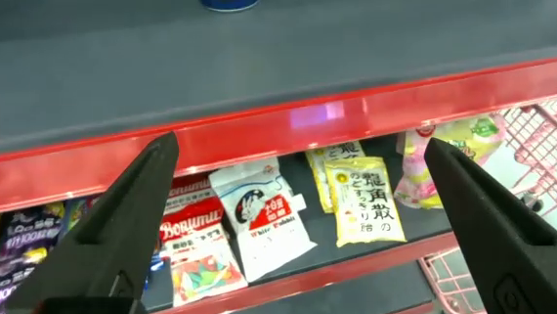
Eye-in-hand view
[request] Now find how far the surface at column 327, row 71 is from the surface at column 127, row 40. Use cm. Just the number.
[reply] 19.0
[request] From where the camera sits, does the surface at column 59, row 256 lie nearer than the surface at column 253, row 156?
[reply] Yes.
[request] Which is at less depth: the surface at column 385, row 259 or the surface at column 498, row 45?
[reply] surface at column 498, row 45
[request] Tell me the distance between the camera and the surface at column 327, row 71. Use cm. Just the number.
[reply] 25.4
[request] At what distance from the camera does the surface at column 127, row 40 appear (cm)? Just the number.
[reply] 29.9
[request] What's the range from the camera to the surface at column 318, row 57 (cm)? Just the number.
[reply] 26.8
